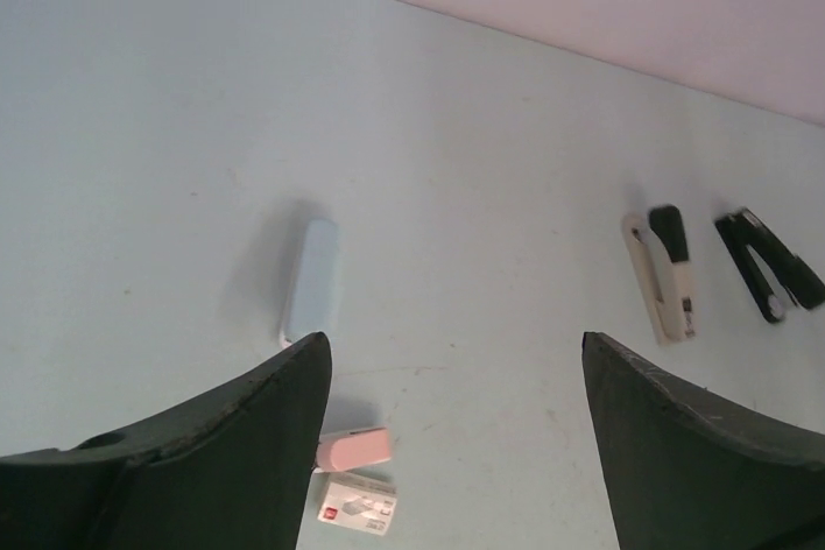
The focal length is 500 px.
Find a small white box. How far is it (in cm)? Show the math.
Location: (361, 498)
Edge pixels: (325, 495), (393, 511)
Apparent size = sqrt((393 - 325)^2 + (511 - 495)^2) = 70 px
Actual size: about 5.4 cm
Distance from the camera = focal length * actual size / apparent size = 500 * 5.4 / 70 = 38.6 cm
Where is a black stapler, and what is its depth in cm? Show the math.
Location: (745, 233)
Edge pixels: (744, 208), (796, 303)
Apparent size = sqrt((796 - 744)^2 + (303 - 208)^2) = 108 px
Actual size: about 13.2 cm
Distance from the camera = focal length * actual size / apparent size = 500 * 13.2 / 108 = 61.1 cm
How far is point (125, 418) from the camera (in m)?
0.34
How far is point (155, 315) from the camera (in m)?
0.37
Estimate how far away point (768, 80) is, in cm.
70.3
